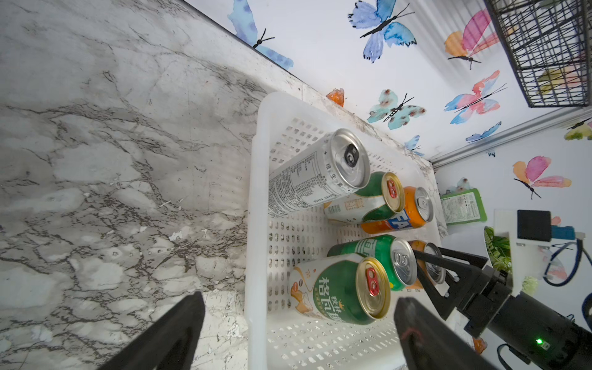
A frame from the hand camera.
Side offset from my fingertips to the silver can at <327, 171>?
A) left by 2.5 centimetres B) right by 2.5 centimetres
B
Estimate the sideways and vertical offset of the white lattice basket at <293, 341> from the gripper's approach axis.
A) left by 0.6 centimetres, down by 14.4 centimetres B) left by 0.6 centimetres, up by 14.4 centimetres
A
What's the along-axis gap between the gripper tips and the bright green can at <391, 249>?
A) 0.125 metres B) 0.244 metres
A
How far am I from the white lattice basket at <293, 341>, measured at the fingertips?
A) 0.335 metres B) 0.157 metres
B
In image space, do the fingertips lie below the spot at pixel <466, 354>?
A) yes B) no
B
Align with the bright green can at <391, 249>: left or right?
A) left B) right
B
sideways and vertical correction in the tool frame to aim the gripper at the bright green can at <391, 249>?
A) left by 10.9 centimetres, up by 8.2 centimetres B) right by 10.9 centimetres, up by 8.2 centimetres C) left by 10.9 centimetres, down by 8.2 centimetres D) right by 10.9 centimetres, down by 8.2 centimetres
D
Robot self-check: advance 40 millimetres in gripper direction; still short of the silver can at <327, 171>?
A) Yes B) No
A
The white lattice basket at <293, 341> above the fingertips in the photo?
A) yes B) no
B
